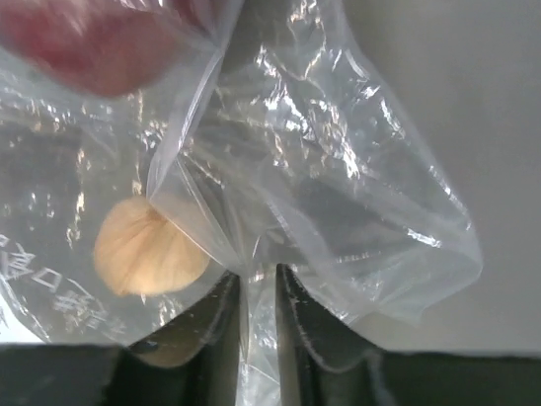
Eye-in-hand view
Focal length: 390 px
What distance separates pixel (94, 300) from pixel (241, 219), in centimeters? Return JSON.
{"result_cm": 10.5}
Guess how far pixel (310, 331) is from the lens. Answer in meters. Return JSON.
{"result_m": 0.083}
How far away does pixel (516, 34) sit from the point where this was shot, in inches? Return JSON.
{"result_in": 4.7}
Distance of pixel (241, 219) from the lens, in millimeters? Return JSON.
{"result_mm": 166}
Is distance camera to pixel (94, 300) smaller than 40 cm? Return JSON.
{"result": true}
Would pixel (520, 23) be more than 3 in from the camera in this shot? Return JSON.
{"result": true}
